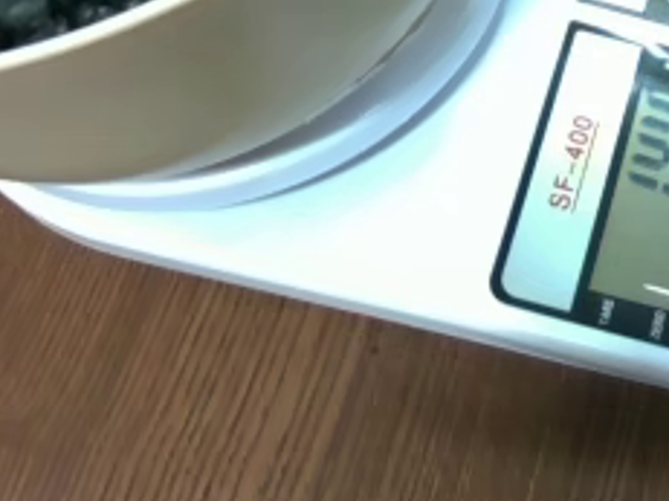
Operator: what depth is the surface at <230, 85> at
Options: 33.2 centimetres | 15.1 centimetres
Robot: 15.1 centimetres
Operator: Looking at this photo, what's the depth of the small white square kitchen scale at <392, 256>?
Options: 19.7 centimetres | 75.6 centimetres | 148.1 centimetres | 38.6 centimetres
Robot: 19.7 centimetres
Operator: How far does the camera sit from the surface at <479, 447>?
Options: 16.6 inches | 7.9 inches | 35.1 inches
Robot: 7.9 inches
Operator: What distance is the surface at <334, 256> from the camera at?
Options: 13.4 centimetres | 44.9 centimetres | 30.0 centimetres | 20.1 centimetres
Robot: 20.1 centimetres
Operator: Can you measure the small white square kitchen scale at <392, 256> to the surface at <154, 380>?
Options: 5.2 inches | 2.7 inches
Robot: 2.7 inches
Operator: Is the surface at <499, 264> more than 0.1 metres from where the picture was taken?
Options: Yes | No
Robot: Yes
